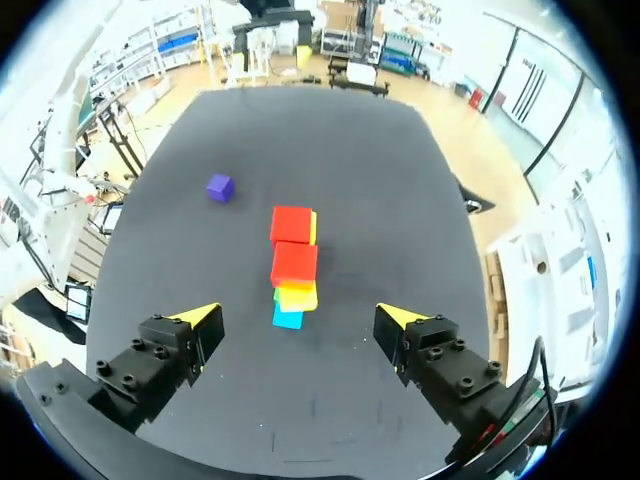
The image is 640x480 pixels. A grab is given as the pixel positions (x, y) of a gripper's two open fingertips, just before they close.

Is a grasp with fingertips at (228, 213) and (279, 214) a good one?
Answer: No

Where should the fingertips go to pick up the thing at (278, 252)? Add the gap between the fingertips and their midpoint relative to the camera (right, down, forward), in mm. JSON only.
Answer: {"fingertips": [[262, 267], [325, 263]], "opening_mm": 54, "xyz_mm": [-10, 28, 179]}

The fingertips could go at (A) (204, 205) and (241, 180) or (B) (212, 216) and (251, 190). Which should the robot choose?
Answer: A

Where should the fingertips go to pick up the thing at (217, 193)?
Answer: [[206, 187], [238, 198]]

